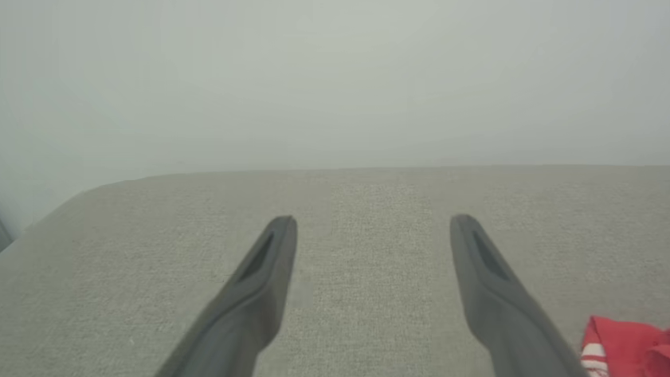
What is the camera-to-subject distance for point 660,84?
1.764 feet

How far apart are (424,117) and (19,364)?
1.741ft

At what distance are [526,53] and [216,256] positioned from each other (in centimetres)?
49.4

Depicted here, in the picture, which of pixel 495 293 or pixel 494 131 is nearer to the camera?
pixel 495 293

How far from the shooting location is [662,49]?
514 millimetres

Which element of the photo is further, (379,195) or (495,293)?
(379,195)

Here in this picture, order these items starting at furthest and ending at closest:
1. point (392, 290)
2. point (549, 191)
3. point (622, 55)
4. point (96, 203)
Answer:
point (622, 55) > point (96, 203) > point (549, 191) > point (392, 290)

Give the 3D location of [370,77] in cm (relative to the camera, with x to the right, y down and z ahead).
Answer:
(5.3, -16.5, 58.5)

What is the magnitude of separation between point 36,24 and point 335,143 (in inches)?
18.00

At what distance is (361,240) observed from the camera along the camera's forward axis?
339mm

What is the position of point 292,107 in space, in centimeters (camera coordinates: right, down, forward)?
(-6.4, -12.6, 62.3)

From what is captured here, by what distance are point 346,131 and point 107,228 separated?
35.4cm

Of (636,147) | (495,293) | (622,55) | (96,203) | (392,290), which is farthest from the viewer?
(636,147)

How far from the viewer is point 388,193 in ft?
1.357

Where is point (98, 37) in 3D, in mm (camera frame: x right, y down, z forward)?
(-338, -216, 606)

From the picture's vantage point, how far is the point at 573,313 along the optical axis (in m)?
0.244

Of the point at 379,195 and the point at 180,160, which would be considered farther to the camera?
the point at 180,160

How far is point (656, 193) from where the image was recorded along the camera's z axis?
0.364 metres

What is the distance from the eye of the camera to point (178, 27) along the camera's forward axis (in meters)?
0.583

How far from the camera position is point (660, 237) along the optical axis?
30.2 centimetres

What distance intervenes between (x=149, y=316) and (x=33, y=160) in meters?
0.604

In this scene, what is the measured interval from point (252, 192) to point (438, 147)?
325 millimetres

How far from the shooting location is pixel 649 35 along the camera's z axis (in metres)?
0.508
